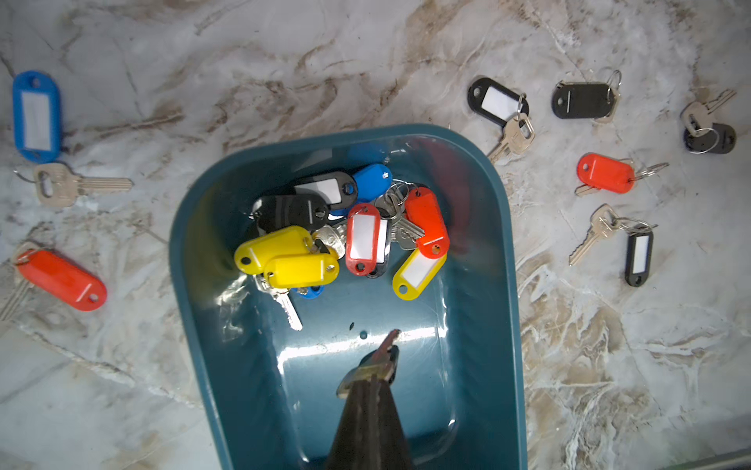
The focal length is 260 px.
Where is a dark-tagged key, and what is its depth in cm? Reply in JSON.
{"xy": [303, 209], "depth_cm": 16.2}
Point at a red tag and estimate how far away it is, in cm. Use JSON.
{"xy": [421, 204], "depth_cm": 17.6}
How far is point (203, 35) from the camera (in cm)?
15.9
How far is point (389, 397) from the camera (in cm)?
8.2
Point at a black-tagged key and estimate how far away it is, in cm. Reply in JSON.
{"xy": [494, 102], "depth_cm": 18.5}
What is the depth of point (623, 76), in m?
0.198
